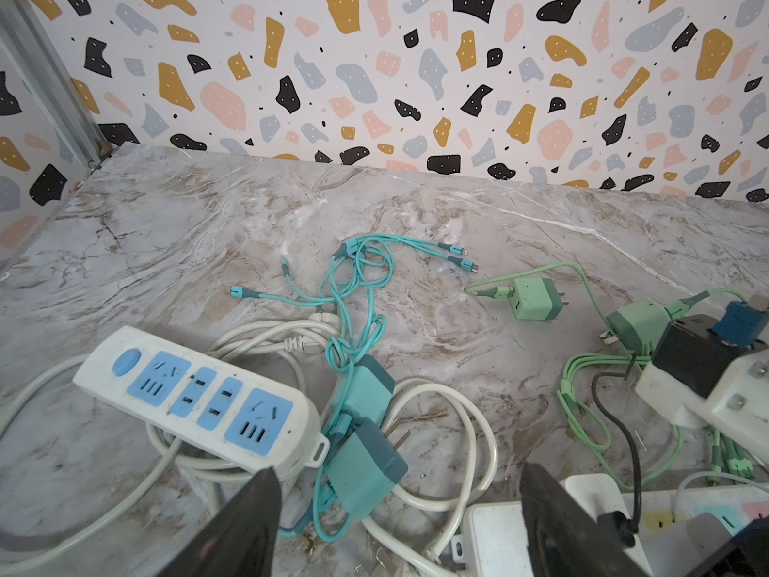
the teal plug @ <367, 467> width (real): 0.044 m
